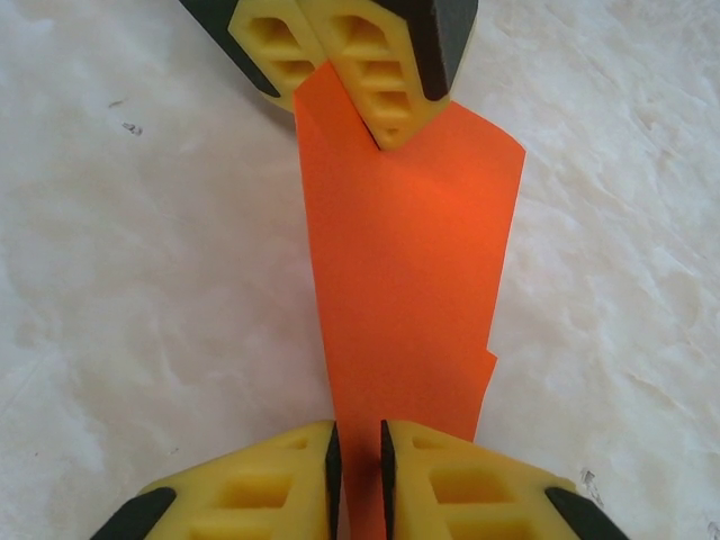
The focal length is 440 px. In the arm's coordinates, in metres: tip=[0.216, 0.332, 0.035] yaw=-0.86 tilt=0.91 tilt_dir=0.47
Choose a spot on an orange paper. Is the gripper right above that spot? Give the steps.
Orange paper: pixel (408, 224)
Spot straight below the gripper: (346, 445)
Gap right in the picture: about 0.019 m
Gap up in the picture: about 0.063 m
Picture right, in the arm's axes = (cos(yaw), sin(yaw)) = (cos(-0.86), sin(-0.86)) = (0.652, -0.758)
Picture up, in the arm's axes = (-sin(yaw), cos(yaw)) = (0.758, 0.652)
Move = gap right * picture right + gap up * picture up = 0.019 * (0.652, -0.758) + 0.063 * (0.758, 0.652) = (0.060, 0.027) m
Goal = tip + move = (0.216, 0.332) + (0.060, 0.027) = (0.276, 0.359) m
Distance to move = sqrt(0.060^2 + 0.027^2) = 0.066 m
Lined up (within 0.02 m)? 0.066 >= 0.02, so no
